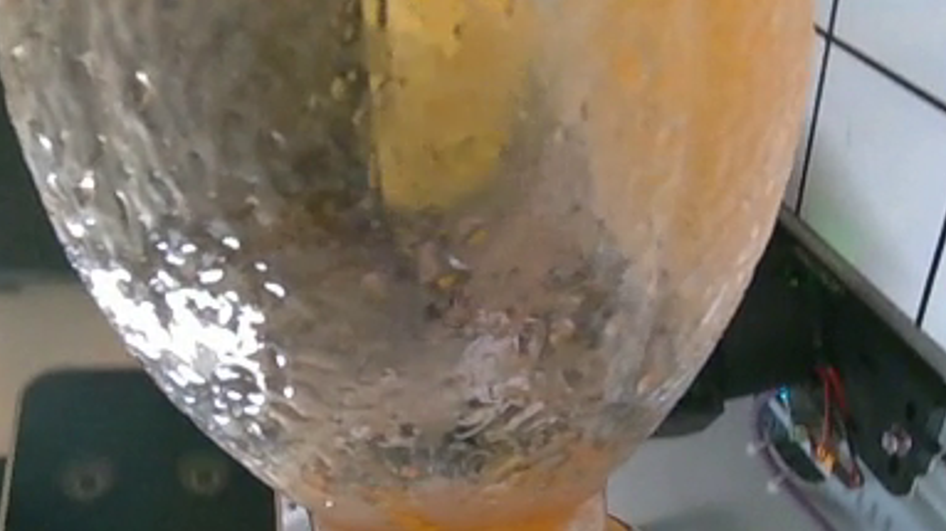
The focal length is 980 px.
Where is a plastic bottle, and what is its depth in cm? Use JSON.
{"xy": [401, 97], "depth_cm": 6.5}
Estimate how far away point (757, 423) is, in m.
0.600
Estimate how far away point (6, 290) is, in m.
0.177
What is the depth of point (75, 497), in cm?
15.4
